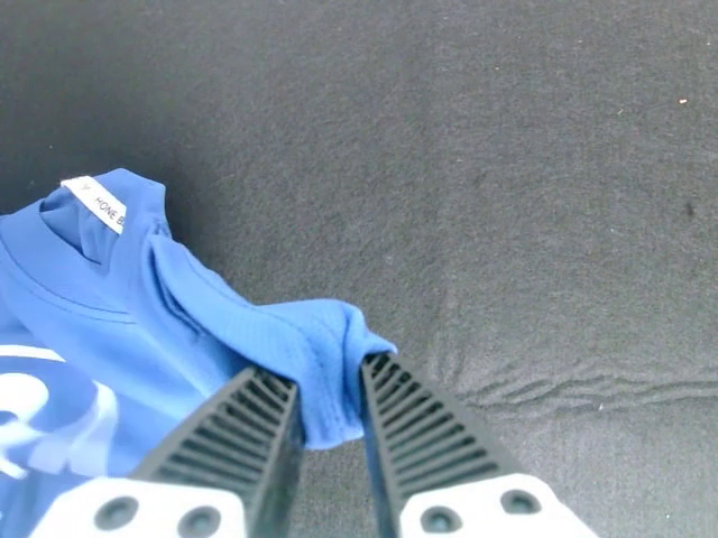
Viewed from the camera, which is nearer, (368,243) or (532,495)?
(532,495)

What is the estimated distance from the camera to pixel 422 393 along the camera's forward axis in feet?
0.343

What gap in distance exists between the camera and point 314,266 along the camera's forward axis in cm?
27.0

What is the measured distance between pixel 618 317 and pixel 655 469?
8.1cm

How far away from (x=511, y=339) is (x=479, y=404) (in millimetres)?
38

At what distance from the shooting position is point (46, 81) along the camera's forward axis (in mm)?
272

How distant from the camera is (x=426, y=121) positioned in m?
0.275

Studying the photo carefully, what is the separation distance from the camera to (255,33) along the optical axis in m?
0.277

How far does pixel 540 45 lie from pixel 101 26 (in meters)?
0.237

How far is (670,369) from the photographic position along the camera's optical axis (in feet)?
0.877

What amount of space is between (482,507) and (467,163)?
22.2cm

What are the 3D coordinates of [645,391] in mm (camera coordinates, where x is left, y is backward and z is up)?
(-153, -267, -68)

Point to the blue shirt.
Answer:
(100,325)

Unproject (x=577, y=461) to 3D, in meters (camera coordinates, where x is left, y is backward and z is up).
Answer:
(-0.116, -0.266, -0.104)

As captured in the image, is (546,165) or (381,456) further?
(546,165)

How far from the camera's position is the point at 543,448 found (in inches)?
10.48

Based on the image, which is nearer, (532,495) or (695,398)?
(532,495)

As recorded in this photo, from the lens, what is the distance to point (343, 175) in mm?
273
